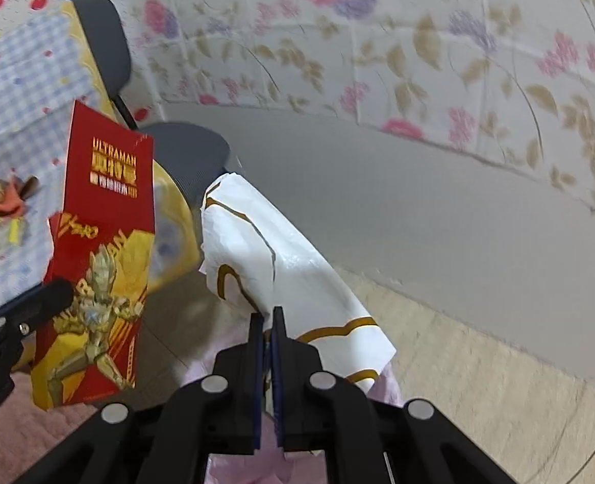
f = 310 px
Q: How far off is the red card @ (99, 253) from the limp white bag @ (262, 248) (mm)? No need to be exact.
A: approximately 106 millimeters
Q: For this image, determine the depth of the red card @ (99, 253). I need it in mm. No need to be exact.
A: approximately 158 millimeters
Q: Depth of the limp white bag @ (262, 248) from the viewer (mm)? No need to be exact.
A: approximately 128 millimeters
Q: At what distance from the camera does point (67, 231) appear (mm)? No need to be exact.
A: approximately 136 millimeters
Q: Is point (93, 232) nearer to the point the photo was taken from than point (388, 77)? (yes/no)
A: yes
Q: Tell which is farther away: point (35, 93) or point (188, 18).
A: point (188, 18)
Q: Hey, which is nearer the camera, point (135, 265) or point (437, 222)?
A: point (135, 265)
